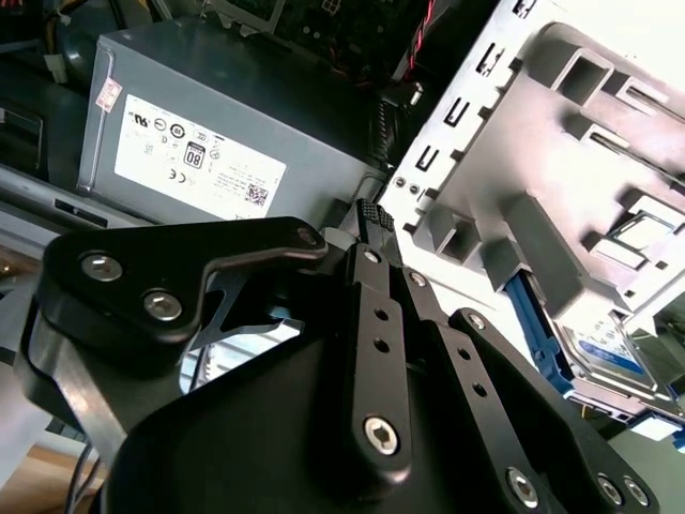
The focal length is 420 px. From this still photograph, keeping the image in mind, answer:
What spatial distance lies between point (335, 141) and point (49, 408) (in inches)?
6.25

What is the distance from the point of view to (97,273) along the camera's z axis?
73mm

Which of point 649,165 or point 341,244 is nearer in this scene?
point 341,244

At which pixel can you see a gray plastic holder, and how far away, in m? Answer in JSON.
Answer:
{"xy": [552, 257], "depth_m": 0.297}

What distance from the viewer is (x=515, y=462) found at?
0.069 meters

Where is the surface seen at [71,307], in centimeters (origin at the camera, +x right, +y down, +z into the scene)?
(-4.4, 0.9, 6.8)

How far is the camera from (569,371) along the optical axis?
279 mm

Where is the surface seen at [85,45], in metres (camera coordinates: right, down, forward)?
(-0.194, -0.159, 0.318)

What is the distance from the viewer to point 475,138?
1.136ft

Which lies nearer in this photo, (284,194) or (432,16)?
(432,16)

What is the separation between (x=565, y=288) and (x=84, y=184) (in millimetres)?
283

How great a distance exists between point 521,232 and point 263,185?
0.761 ft

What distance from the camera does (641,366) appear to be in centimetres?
32.2

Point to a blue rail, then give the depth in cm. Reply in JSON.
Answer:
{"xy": [533, 321], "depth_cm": 32.4}

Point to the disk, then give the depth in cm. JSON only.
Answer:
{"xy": [612, 348], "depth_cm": 32.4}

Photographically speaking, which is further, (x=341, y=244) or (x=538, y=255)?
(x=538, y=255)

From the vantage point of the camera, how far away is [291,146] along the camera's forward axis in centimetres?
19.8

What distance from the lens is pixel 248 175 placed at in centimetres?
20.7

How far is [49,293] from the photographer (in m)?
0.069

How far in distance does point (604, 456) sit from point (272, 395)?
6.7 centimetres
